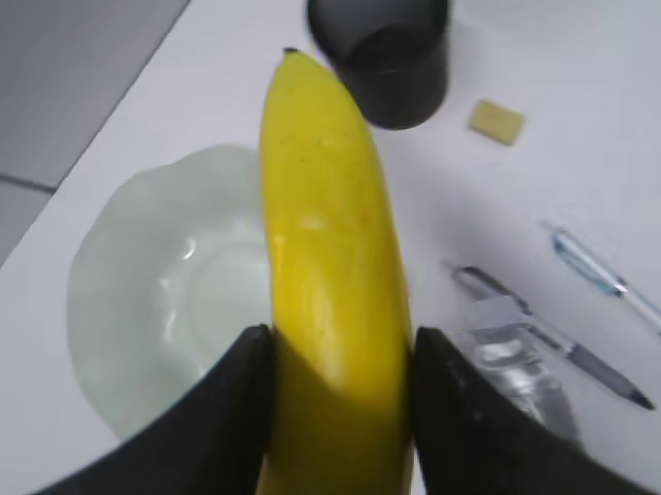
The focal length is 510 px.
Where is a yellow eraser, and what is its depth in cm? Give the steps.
Position in the image: (492, 121)
Endpoints: (474, 112), (519, 132)
Apparent size = sqrt((519 - 474)**2 + (132 - 112)**2) = 49 px
Actual size ~ 3.3 cm
Distance = focal length * actual size / apparent size = 510 * 3.3 / 49 = 34.3 cm
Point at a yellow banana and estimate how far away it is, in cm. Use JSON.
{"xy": [341, 308], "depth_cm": 10.2}
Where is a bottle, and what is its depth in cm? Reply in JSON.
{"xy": [497, 344], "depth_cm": 31.5}
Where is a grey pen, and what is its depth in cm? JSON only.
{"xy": [482, 286], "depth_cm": 34.0}
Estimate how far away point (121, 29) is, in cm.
37.4
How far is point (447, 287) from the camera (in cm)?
34.8
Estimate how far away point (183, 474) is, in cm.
6.4
